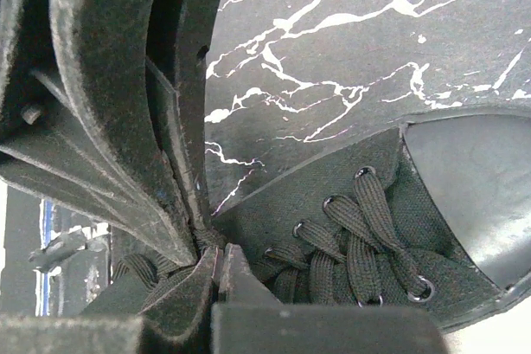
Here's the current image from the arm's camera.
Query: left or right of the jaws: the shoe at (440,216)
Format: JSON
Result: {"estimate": "right"}
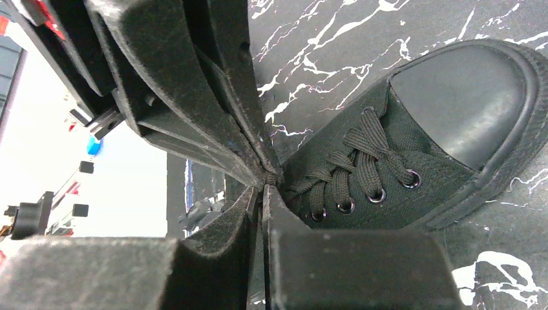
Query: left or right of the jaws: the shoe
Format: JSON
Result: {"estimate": "right"}
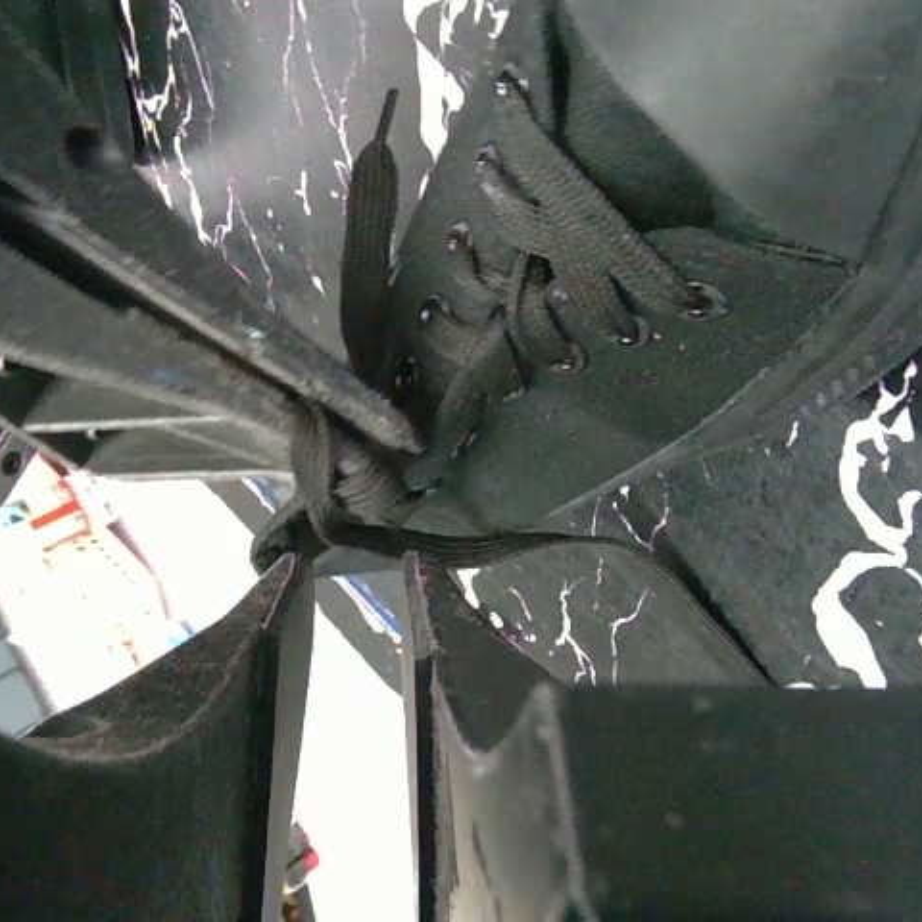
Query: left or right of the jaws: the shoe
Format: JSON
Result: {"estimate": "right"}
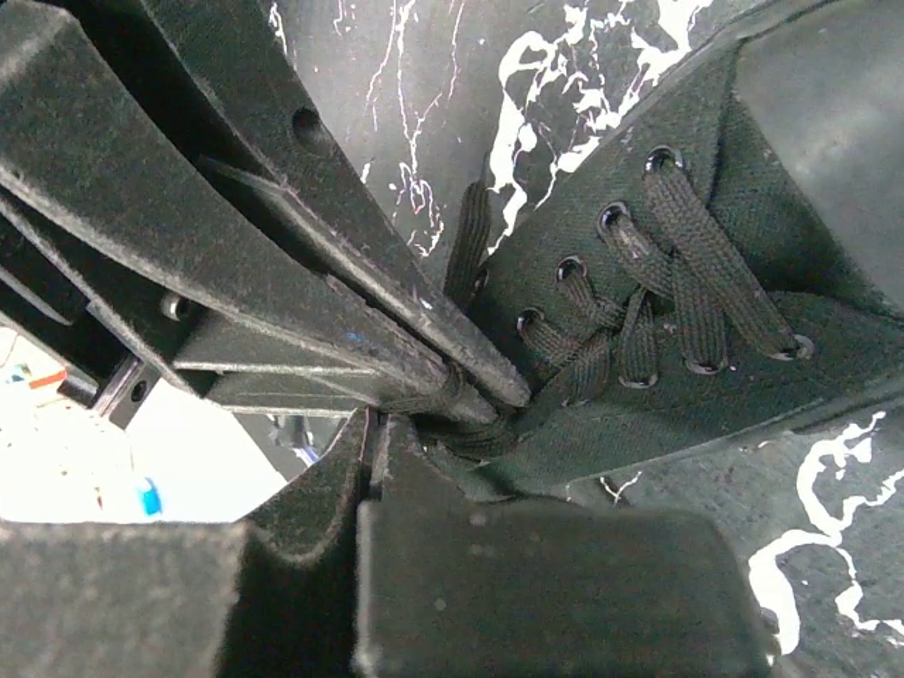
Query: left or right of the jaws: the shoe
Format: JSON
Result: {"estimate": "right"}
